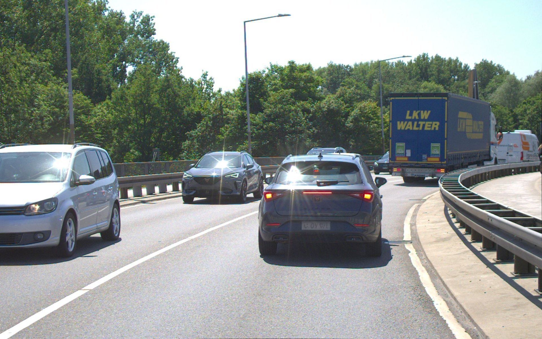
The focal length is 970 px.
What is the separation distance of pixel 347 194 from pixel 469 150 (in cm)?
3382

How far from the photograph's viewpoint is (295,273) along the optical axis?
39.0ft

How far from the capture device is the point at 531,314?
8274 mm

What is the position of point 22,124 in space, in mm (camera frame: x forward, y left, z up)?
(76224, 19419, 3279)

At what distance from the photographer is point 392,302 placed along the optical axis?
9.72 m

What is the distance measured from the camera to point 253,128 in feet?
257

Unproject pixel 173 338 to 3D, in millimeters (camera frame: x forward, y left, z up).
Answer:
(7892, 784, -1398)

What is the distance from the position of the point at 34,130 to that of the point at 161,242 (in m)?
64.0

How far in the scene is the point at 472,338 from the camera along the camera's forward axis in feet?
25.2

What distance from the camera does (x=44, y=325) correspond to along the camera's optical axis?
27.8 ft

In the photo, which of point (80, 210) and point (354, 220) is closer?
point (354, 220)

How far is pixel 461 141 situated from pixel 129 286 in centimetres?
3385

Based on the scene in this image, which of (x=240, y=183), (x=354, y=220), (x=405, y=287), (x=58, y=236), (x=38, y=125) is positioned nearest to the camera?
(x=405, y=287)

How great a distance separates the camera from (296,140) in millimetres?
73753

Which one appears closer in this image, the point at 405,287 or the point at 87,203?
the point at 405,287

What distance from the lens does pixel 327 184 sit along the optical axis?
499 inches

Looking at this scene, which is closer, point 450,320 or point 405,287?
point 450,320

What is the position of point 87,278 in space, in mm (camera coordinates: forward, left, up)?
(11415, 2143, -1321)

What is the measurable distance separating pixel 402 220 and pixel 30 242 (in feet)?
31.9

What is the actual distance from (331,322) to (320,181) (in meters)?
4.14

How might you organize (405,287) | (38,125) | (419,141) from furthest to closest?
(38,125), (419,141), (405,287)

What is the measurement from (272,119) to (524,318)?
6926 cm

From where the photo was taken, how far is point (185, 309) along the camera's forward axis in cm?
929
